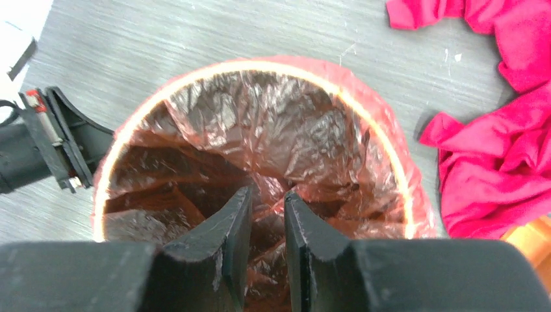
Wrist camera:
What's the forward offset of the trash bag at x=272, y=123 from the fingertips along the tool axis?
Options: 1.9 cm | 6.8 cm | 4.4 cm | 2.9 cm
6.8 cm
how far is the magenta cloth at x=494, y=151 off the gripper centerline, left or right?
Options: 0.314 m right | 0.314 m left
0.314 m right
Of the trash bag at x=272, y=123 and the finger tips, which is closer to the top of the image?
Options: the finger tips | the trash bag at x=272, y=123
the trash bag at x=272, y=123
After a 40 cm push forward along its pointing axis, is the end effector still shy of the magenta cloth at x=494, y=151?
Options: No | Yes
No
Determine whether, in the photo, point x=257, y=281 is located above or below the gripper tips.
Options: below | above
below
